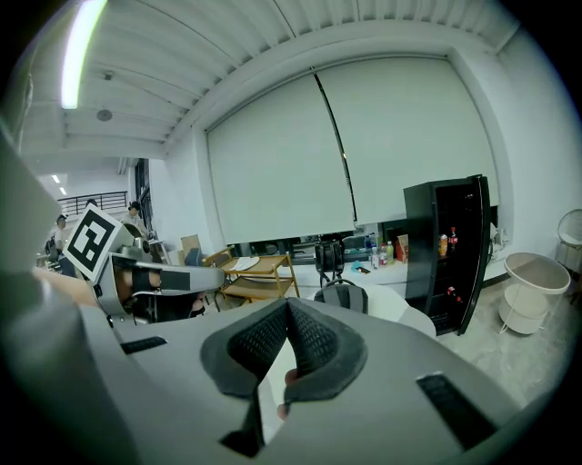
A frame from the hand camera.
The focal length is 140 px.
Prompt: What's the camera's distance to the spot at (387,193)?
Response: Roughly 3.4 feet from the viewpoint.

Prompt: If you measured from the camera, would the spot at (288,279) or the spot at (304,213) be closer?
Response: I'd say the spot at (288,279).

Prompt: Compare the backpack located at (341,296) with the spot at (204,171): which one is closer to the camera?
Response: Pretty sure it's the backpack located at (341,296).

Prompt: Tell me: the spot at (257,209) or the spot at (314,151), which is nearer the camera?
Response: The spot at (314,151).

Prompt: How far does the camera sit from the spot at (252,150)?
Response: It's roughly 4.8 feet from the lens.

Prompt: What's the as-the-crow-flies distance from the backpack located at (341,296) to the spot at (257,209)?
Response: About 4.2 feet apart.

